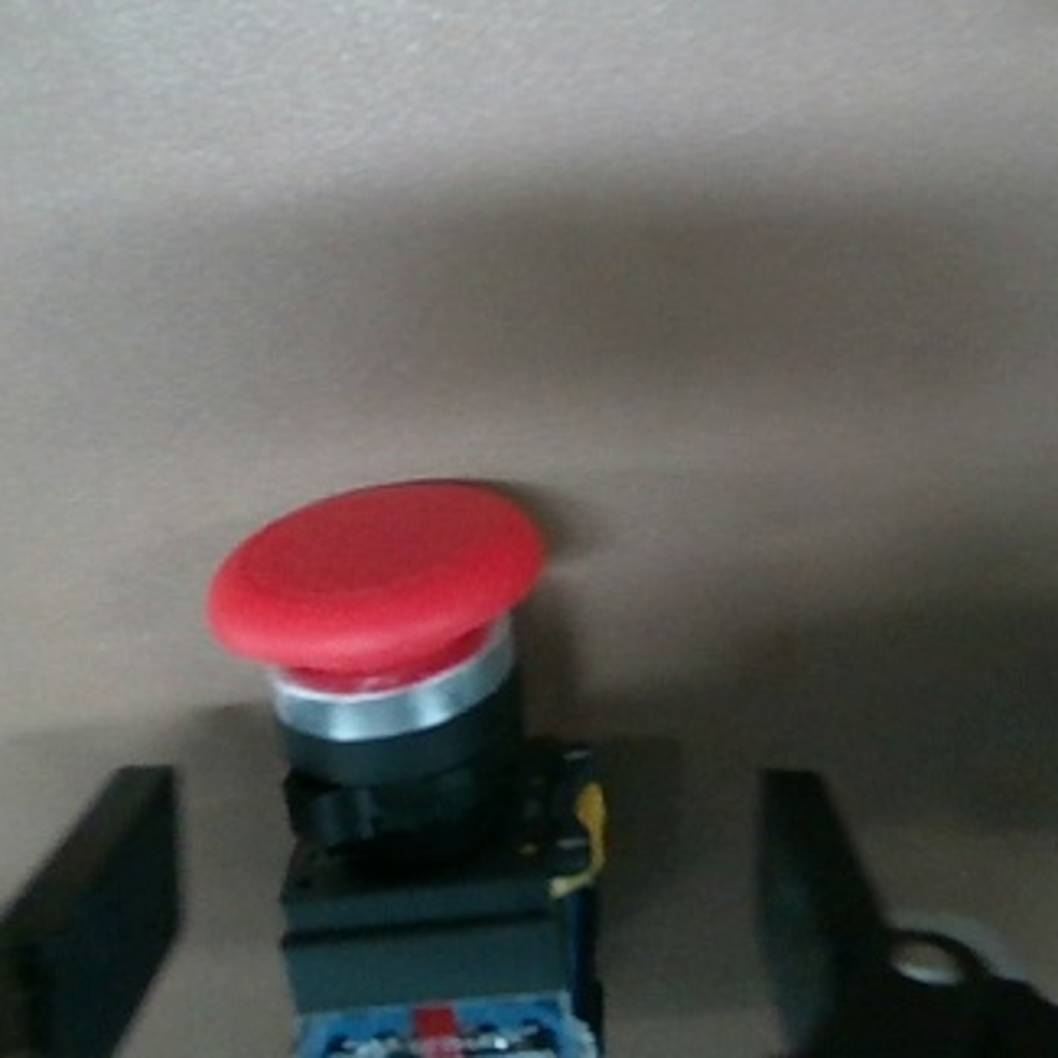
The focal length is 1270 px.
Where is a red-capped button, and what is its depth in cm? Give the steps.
Location: (375, 581)
Edge pixels: (213, 581), (535, 581)
Span in pixels = 535 - 213 = 322 px
True span ≈ 3.7 cm
Depth = focal length × true span / span in pixels = 1270 × 3.7 / 322 = 14.6 cm
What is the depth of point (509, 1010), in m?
0.147
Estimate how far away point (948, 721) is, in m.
0.170
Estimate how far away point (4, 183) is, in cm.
16.0
